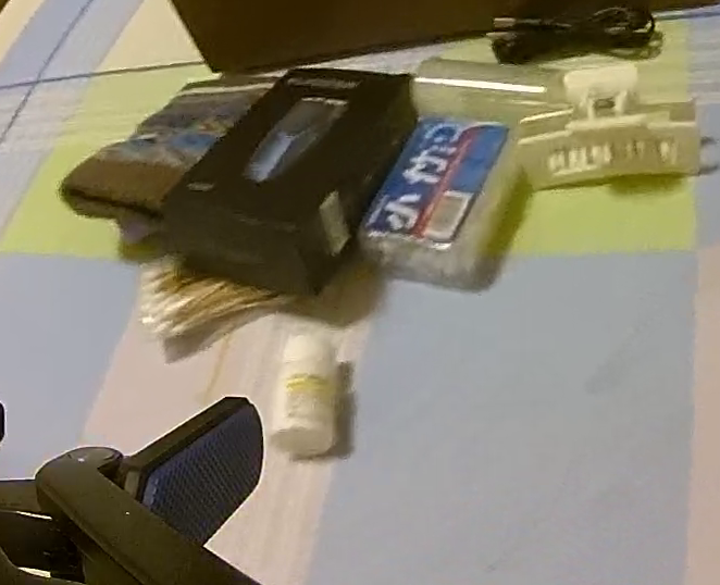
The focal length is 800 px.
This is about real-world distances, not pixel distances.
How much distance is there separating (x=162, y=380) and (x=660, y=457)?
249mm

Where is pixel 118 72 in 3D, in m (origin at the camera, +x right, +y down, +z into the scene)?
(-0.193, -0.164, 0.602)

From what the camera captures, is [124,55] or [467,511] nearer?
[467,511]

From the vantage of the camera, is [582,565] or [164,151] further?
[164,151]

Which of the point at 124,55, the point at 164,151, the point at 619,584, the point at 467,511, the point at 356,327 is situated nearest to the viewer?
the point at 619,584

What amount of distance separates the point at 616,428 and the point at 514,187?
14.4 centimetres

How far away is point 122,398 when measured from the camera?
16.49 inches

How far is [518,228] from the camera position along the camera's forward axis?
393mm

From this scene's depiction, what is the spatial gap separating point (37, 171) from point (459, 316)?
0.348 metres

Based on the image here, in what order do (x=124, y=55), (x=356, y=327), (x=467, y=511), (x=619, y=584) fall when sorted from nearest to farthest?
1. (x=619, y=584)
2. (x=467, y=511)
3. (x=356, y=327)
4. (x=124, y=55)

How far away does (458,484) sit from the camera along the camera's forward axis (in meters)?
0.325

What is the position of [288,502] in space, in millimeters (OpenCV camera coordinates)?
(-33, 90, 346)

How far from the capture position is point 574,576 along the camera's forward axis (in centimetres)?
28.8

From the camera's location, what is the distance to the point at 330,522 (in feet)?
1.097

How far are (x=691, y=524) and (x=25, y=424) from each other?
34.5 cm

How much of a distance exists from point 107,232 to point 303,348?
0.613 feet

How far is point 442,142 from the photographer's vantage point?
0.420m

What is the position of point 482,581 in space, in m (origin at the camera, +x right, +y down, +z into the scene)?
(0.043, 0.111, 0.299)

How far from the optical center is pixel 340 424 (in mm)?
359

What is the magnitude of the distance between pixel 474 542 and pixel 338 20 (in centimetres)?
34.3

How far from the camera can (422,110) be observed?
0.456 m

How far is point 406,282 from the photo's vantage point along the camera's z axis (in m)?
0.395

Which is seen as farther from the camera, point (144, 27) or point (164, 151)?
point (144, 27)
